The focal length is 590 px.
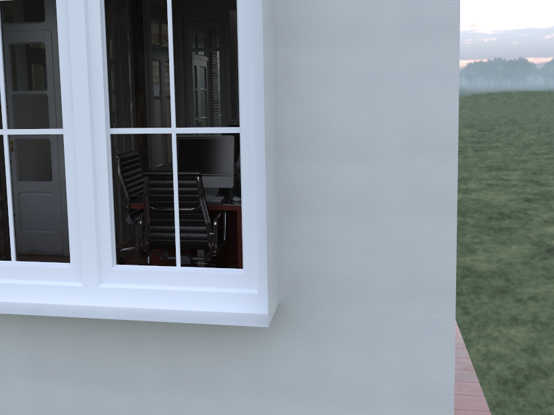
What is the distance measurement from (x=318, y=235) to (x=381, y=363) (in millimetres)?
579

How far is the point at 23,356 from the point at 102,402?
42 cm

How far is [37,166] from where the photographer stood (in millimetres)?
5680

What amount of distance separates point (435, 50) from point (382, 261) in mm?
844

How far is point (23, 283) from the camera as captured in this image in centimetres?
250

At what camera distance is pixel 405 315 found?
7.89 feet

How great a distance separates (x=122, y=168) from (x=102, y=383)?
9.55ft

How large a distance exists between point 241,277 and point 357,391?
683 millimetres

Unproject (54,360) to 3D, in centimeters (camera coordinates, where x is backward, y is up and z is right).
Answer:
(-269, -68, -100)

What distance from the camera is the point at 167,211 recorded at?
4.23m

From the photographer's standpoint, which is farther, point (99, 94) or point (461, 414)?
point (461, 414)

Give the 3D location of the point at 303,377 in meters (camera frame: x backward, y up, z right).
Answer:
(-2.52, -0.70, 0.11)

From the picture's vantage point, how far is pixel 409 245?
235 cm

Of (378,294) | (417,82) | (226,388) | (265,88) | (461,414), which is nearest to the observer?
(265,88)

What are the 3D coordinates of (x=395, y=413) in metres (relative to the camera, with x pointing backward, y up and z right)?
(-2.49, -0.83, 0.48)

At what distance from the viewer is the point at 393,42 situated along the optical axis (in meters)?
2.21

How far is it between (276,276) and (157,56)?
17.3 feet

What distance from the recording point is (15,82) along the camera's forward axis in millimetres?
5550

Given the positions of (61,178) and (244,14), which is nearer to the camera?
(244,14)

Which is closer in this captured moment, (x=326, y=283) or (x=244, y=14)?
(x=244, y=14)

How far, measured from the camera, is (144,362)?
2627mm

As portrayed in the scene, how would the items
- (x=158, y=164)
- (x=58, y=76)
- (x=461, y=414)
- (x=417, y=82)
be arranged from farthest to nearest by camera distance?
(x=158, y=164), (x=58, y=76), (x=461, y=414), (x=417, y=82)

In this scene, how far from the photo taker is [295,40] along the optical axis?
7.42 ft
